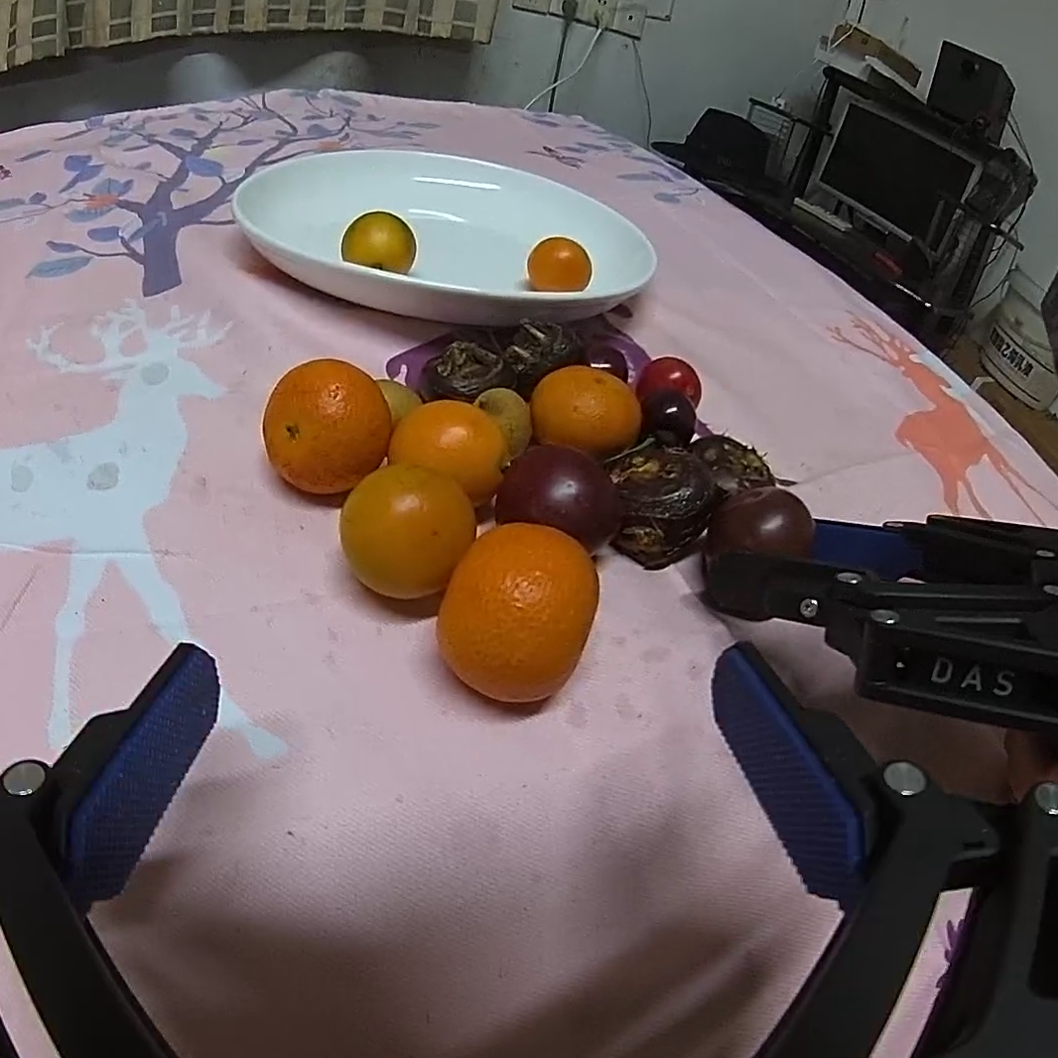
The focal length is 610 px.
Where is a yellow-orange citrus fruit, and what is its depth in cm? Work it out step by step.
Location: (519, 605)
Endpoints: (482, 694), (554, 529)
Apparent size = √((554 − 482)² + (694 − 529)²) = 180 px
True size ≈ 4.4 cm
Distance from the camera = focal length × true size / apparent size = 610 × 4.4 / 180 = 14.9 cm
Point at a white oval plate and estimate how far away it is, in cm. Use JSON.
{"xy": [474, 215], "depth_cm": 41.0}
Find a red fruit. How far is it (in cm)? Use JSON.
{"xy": [668, 372], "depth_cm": 25.3}
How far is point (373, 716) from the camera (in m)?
0.150
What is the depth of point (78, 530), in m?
0.172
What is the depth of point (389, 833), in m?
0.127
